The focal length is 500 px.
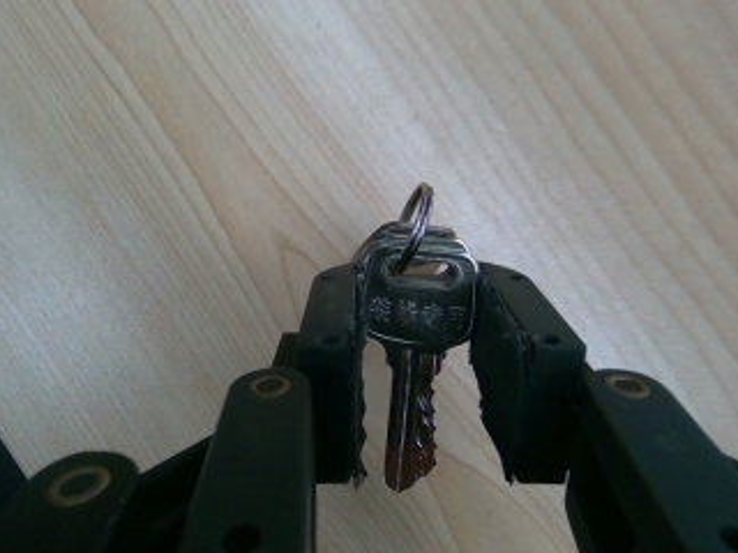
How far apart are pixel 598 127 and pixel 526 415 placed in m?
0.114

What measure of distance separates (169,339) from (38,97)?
0.275ft

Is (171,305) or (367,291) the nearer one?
(367,291)

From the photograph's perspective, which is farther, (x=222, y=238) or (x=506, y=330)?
(x=222, y=238)

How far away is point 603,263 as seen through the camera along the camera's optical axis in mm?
153

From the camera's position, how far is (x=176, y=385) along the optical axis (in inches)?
5.86

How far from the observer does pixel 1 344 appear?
148 mm

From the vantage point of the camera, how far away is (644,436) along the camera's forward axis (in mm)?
60

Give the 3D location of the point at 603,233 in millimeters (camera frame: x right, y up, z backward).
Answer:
(72, 13, -153)

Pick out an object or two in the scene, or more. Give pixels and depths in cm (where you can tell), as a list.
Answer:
- keys (411,335): 9.7 cm
- split ring (413,213)

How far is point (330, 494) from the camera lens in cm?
14.8

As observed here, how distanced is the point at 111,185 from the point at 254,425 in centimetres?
11.8

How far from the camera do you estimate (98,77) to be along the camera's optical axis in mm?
152

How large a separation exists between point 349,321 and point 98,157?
0.371 ft

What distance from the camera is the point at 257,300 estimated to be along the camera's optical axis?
0.150 meters

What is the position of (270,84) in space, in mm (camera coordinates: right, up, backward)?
(-30, 59, -153)

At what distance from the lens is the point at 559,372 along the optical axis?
2.91 inches

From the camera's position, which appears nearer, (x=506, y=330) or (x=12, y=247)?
(x=506, y=330)
